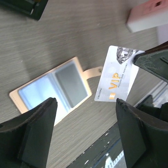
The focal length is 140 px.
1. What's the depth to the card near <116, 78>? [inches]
around 7.6 in
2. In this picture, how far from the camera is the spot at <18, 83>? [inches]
around 9.5 in
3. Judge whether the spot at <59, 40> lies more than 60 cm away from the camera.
no
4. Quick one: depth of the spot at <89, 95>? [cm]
around 34.2 cm
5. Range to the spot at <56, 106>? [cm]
around 15.1 cm
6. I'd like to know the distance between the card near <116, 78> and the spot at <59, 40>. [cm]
around 16.0 cm
